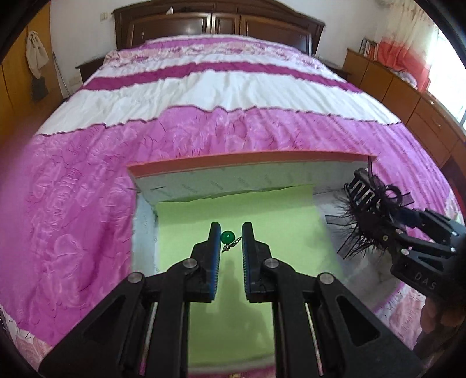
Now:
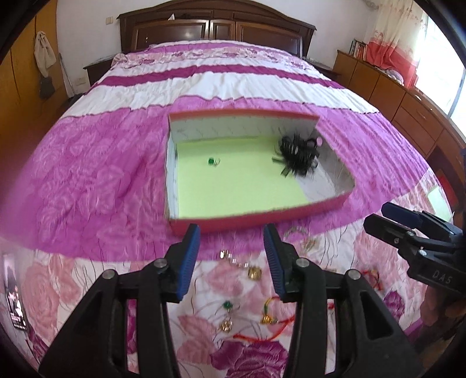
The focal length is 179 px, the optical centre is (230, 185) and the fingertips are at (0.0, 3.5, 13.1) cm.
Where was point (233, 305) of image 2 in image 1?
out of view
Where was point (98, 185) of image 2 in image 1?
[57, 263]
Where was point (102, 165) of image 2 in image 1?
[59, 229]
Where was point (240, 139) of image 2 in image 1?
[261, 193]
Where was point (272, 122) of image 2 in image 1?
[311, 168]
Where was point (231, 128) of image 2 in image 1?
[244, 180]
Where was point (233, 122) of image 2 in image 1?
[248, 171]
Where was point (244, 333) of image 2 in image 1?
out of view
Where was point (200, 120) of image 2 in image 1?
[188, 173]
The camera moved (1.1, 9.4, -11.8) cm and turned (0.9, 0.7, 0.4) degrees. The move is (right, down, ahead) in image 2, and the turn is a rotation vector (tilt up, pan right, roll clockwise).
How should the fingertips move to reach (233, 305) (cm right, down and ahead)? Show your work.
Match in image 1: out of view, so can't triangulate
Depth by eye: about 16.9 cm
Right of the camera: about 0.4 cm
Down from the camera: about 13.4 cm
Offset = (right, down, depth) - fingertips = (0.4, 13.4, 16.9) - (0.0, 3.5, 13.1) = (0.4, 9.9, 3.8) cm
If I closed now, would that point be between the fingertips? no
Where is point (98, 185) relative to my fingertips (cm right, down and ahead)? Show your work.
Match in image 1: (57, 263)
Lens distortion: too large to triangulate
Depth by eye: about 23.3 cm
Right of the camera: about -21.3 cm
Down from the camera: about -0.1 cm
Offset = (right, down, depth) - fingertips = (-21.3, -0.1, 23.3) - (0.0, 3.5, 13.1) = (-21.3, -3.6, 10.2) cm
If I closed now, would that point be between the fingertips? no
